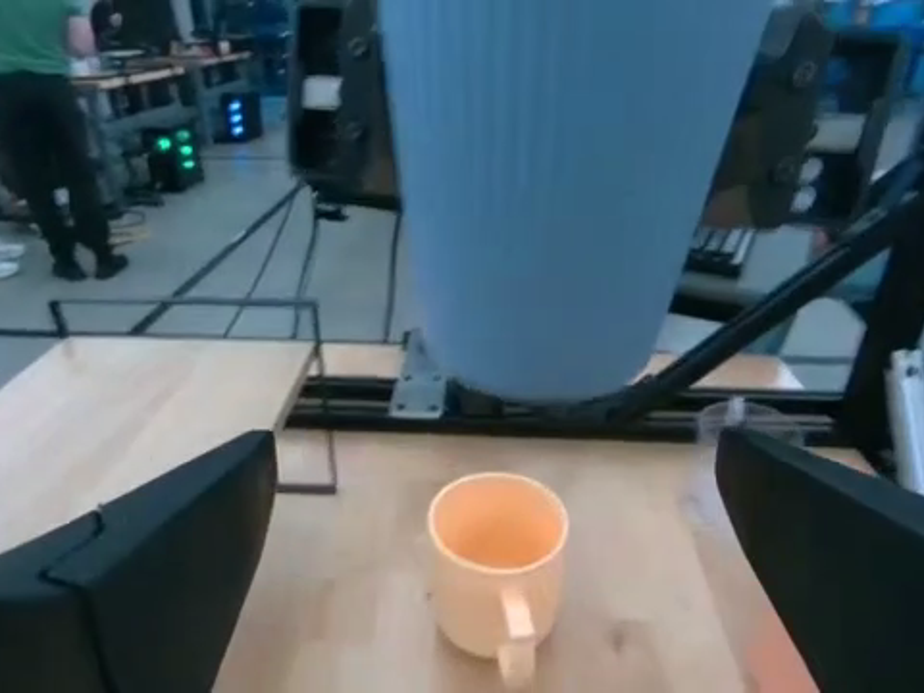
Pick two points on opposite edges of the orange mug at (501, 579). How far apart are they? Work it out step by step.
Real size ≈ 7.9 cm
Edge pixels: (431, 571), (561, 586)
Apparent size = √((561 - 431)² + (586 - 571)²) = 131 px
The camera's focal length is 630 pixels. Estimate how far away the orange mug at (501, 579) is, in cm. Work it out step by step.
Distance = focal length · real size / apparent size = 630 · 7.9 / 131 = 38.0 cm
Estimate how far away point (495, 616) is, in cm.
36.0
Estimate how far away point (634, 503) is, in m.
0.523
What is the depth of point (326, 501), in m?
0.530
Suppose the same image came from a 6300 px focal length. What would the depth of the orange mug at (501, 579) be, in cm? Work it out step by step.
Distance = focal length · real size / apparent size = 6300 · 7.9 / 131 = 379.9 cm
